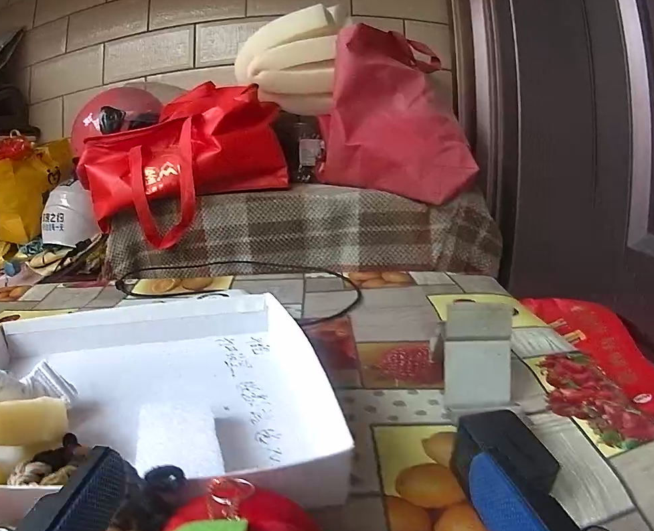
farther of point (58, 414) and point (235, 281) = Point (235, 281)
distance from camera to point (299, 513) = 0.15m
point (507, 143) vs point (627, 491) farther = Point (507, 143)
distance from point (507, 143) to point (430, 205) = 0.23m
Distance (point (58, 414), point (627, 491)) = 0.36m
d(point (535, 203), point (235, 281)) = 0.54m
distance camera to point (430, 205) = 0.67m
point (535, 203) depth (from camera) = 0.68m
